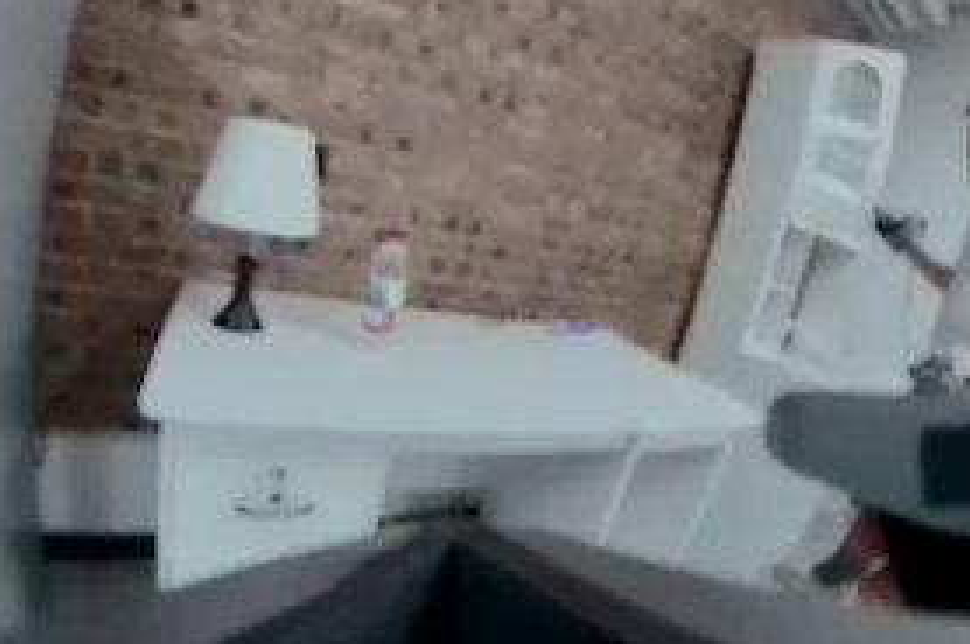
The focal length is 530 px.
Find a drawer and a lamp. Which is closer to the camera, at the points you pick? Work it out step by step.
Drawer: at (243, 505), depth ~ 68.9 cm
Lamp: at (257, 187), depth ~ 77.9 cm
Comparison: 68.9 < 77.9
Closer: drawer
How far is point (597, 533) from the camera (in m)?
1.018
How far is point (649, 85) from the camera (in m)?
1.608
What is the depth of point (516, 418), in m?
0.818
